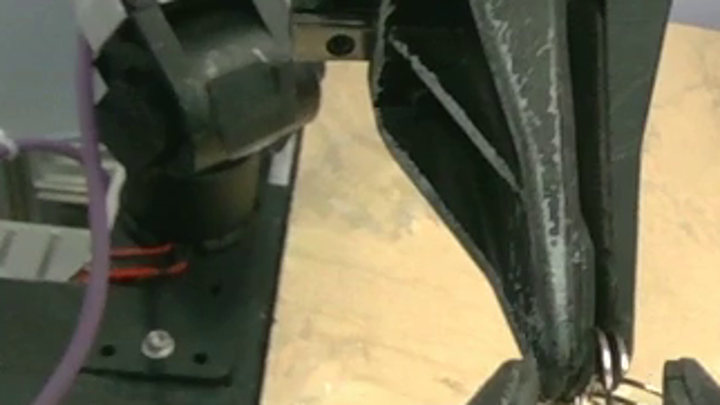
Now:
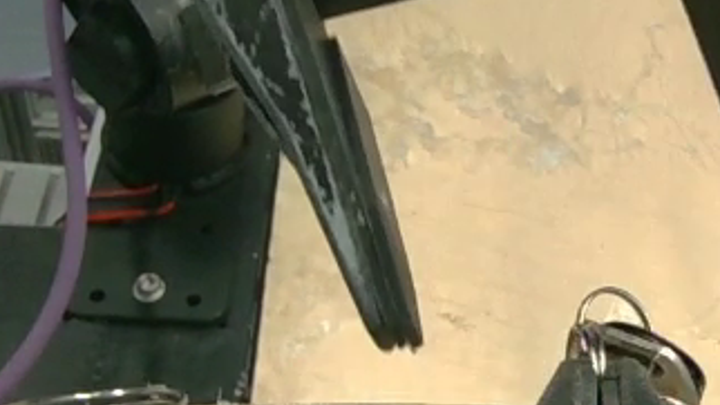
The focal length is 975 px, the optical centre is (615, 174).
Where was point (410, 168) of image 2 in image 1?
[413, 236]
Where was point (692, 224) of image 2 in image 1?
[685, 298]
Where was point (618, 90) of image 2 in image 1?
hidden
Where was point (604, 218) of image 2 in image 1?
hidden
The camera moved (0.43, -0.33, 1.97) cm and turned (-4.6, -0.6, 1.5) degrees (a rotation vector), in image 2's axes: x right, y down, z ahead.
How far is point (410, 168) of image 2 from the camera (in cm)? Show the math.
Match in image 1: (413, 236)
Lens distortion: small
With the camera's turn undone = (413, 236) rotated by (4.6, 0.6, -1.5) degrees = (425, 163)
Shift in x = 425 - 410 = 15 px
Pixels from centre = 425 - 615 = -190 px
Depth = (focal length * move right - pixels from centre * move ahead) / shift = (975 * 0.43 - (-190) * 1.97) / 15 = (419.25 - (-374.3)) / 15 = 793.55 / 15 = 52.9 cm
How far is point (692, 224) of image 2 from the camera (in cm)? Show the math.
Match in image 1: (685, 298)
Lens distortion: small
With the camera's turn undone = (685, 298) rotated by (4.6, 0.6, -1.5) degrees = (697, 217)
Shift in y = 217 - 224 = -7 px, too small to triangulate
Depth ~ 56.7 cm
